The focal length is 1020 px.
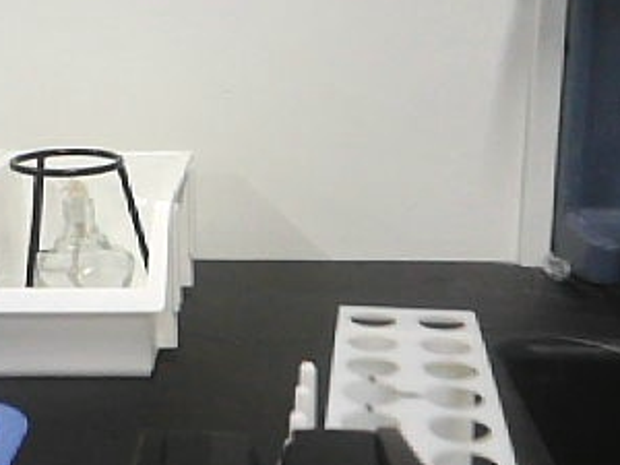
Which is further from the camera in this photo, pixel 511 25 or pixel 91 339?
pixel 511 25

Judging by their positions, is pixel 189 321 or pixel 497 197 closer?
pixel 189 321

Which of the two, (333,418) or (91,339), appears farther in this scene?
(91,339)

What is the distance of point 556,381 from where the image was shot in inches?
28.57

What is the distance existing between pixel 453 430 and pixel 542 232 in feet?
1.779

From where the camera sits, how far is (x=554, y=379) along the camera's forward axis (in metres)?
0.725

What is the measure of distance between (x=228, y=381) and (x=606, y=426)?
0.890 ft

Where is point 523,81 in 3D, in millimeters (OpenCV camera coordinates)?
(183, -129, 891)

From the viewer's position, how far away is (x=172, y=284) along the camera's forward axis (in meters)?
0.682

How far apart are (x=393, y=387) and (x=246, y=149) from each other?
19.90 inches

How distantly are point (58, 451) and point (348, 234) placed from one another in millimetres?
414

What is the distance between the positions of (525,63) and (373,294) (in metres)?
0.241

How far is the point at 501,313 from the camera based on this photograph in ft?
2.616

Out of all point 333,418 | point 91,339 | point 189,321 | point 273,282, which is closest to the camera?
point 333,418

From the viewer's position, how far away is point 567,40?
2.845 ft

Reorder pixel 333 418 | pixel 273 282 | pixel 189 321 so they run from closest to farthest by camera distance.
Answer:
pixel 333 418, pixel 189 321, pixel 273 282

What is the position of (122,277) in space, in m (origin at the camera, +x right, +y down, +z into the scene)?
(-0.136, 0.034, 0.746)

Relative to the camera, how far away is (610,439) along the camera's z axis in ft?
2.412

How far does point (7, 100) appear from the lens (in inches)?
35.24

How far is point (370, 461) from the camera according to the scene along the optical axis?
107mm

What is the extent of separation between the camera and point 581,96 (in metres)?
0.867

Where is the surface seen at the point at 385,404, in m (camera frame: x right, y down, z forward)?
(0.030, 0.069, 0.413)

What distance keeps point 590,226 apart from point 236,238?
0.304 m
